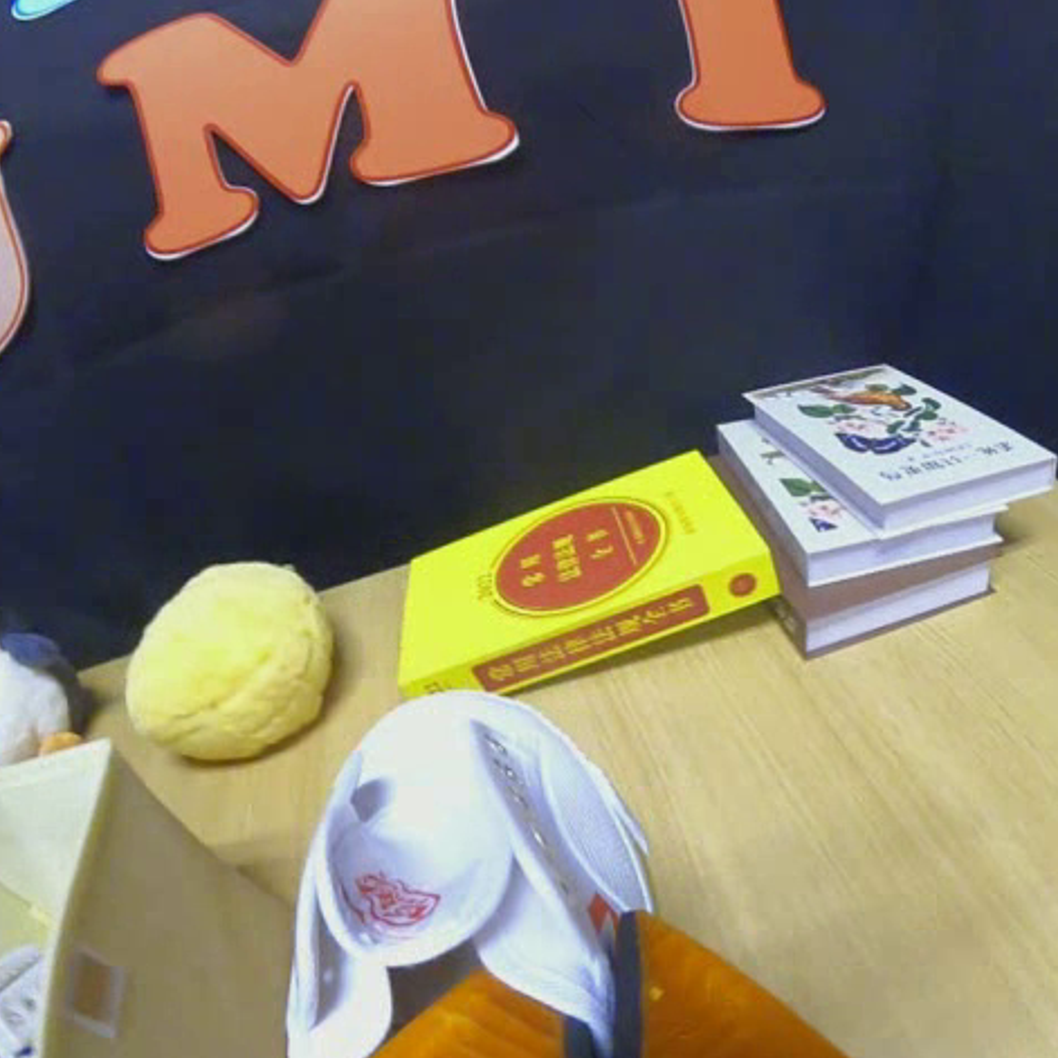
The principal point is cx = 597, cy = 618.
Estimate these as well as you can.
**Give the position of the yellow book in the camera frame (x right, y up, z forward), in metres.**
(0.021, 0.043, 0.499)

**how far is the round yellow plush ball from the camera along each axis (x right, y up, z forward)? give three numbers in metres.**
(-0.248, -0.032, 0.452)

**quick one: x, y, z of the small penguin toy from the camera in metres? axes x right, y up, z forward.**
(-0.524, -0.091, 0.484)

